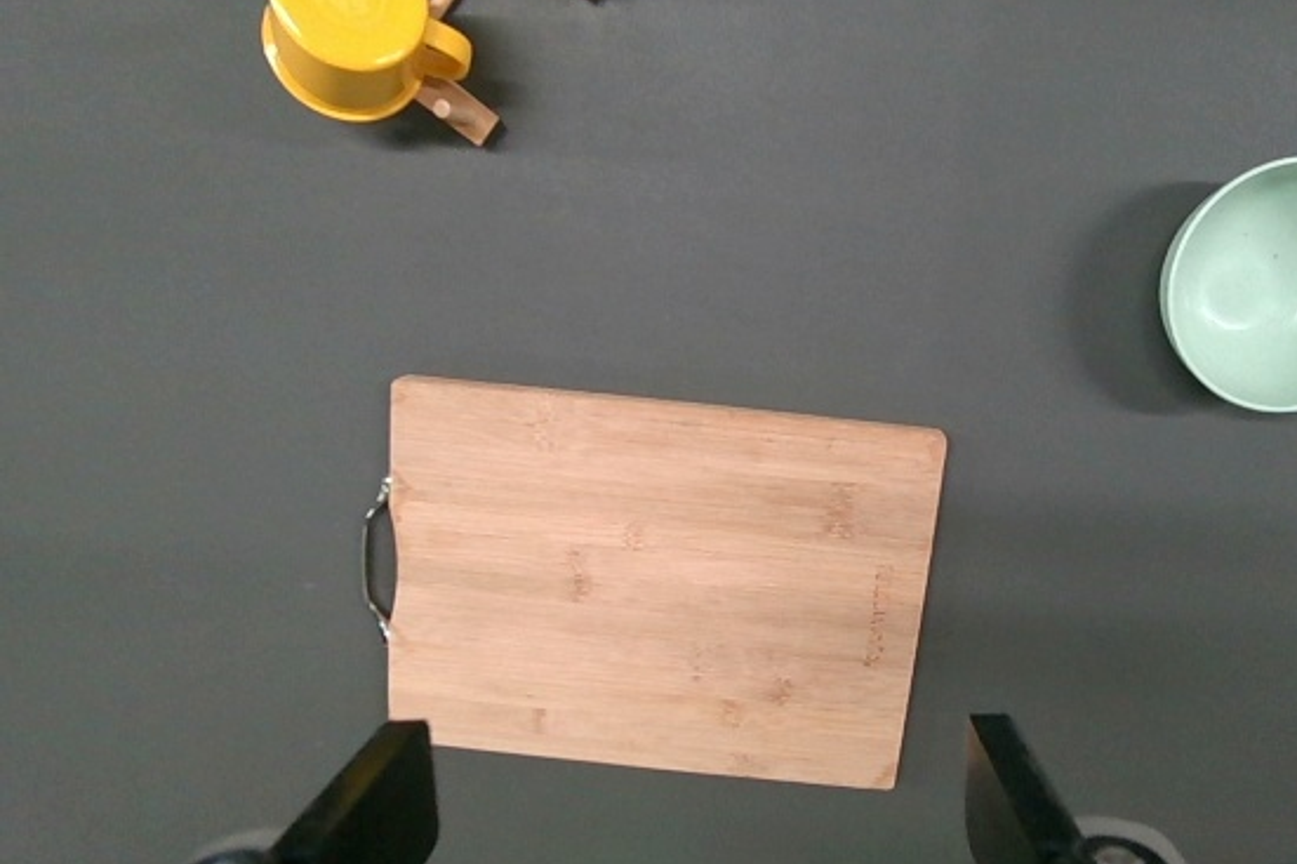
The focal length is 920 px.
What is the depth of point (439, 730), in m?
0.58
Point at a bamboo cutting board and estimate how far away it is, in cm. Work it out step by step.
Pixel: (646, 585)
Edges: (399, 558), (921, 610)
Size in the image = √((921 - 399)² + (610 - 558)²) = 525 px
True size ≈ 32.3 cm
Distance from the camera = focal length × true size / size in the image = 920 × 32.3 / 525 = 56.6 cm
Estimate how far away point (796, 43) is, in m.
0.51
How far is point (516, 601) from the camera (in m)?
0.56
